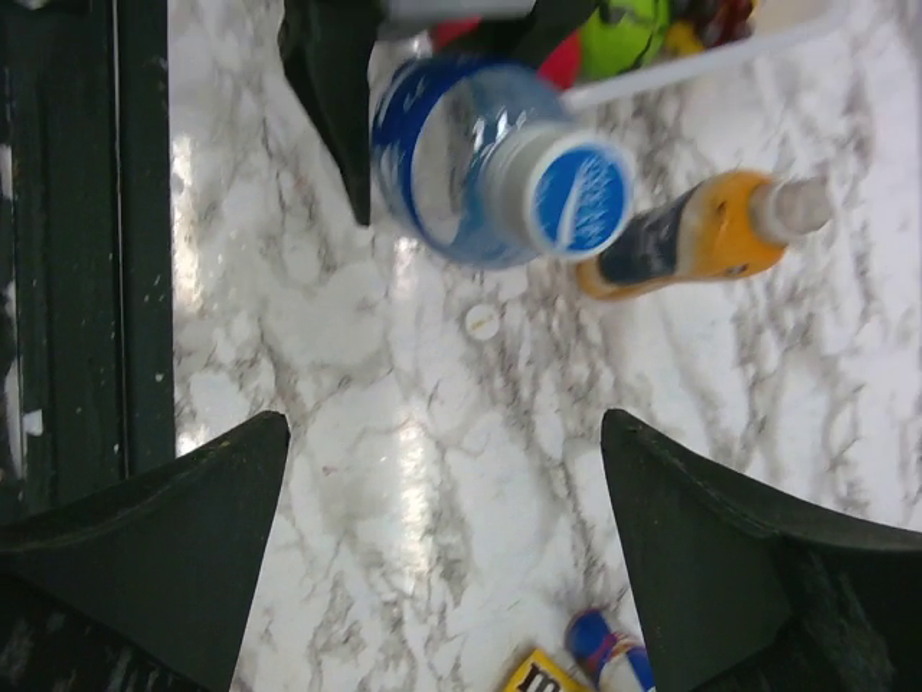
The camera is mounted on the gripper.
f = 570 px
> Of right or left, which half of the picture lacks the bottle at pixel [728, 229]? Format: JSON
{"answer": "left"}
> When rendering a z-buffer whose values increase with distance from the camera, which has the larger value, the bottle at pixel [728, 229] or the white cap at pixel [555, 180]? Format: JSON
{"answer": "the bottle"}
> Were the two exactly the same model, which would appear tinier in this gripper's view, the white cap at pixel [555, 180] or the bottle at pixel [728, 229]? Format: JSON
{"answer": "the bottle"}
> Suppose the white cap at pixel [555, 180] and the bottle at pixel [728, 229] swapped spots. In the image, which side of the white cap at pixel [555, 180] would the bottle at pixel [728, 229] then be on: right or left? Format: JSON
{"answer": "left"}
